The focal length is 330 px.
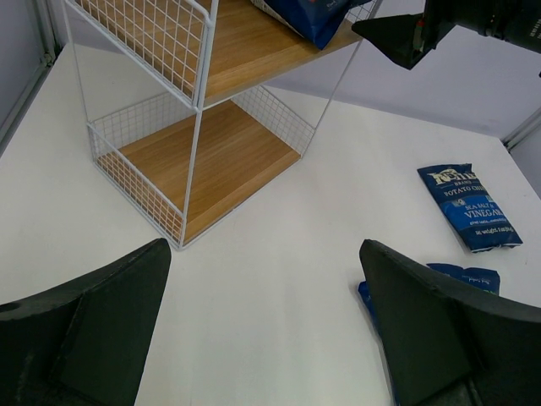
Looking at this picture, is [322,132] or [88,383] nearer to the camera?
[88,383]

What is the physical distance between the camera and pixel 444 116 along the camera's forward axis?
0.88 metres

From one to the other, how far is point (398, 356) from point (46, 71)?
73.8cm

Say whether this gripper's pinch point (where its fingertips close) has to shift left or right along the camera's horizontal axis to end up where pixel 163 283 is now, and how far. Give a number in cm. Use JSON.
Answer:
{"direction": "left", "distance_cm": 4.5}

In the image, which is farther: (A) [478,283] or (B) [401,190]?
(B) [401,190]

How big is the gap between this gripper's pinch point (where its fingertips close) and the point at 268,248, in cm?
35.0

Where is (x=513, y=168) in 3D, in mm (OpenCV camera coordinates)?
(638, -99, 860)

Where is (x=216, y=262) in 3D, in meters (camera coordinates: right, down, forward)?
(-0.077, 0.079, 0.459)

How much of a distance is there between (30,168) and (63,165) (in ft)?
0.13

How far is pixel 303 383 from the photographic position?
39.8 centimetres

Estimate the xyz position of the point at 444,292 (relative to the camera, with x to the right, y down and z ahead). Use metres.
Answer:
(0.046, 0.023, 0.087)

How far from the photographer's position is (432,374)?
87 mm

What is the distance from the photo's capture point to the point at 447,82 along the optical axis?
0.79m

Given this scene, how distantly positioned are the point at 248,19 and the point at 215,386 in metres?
0.41

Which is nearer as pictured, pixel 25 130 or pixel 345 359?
pixel 345 359

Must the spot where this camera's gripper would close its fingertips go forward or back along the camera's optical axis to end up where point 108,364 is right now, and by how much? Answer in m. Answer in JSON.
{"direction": "back", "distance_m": 0.056}

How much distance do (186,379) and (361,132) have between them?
23.92 inches

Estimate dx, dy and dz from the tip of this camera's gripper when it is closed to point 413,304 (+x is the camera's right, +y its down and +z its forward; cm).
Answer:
(4.4, 1.0, -5.1)

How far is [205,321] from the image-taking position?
408 mm

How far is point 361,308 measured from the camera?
482mm

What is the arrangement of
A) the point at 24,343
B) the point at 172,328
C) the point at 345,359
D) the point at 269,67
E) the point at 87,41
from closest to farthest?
the point at 24,343 → the point at 269,67 → the point at 172,328 → the point at 345,359 → the point at 87,41

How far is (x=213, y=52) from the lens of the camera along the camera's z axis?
0.31 meters

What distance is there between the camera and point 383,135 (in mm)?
768

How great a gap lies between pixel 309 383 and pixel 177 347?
0.546 feet

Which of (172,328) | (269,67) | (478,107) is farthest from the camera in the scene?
(478,107)

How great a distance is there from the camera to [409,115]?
870mm

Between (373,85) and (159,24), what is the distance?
1.983 ft
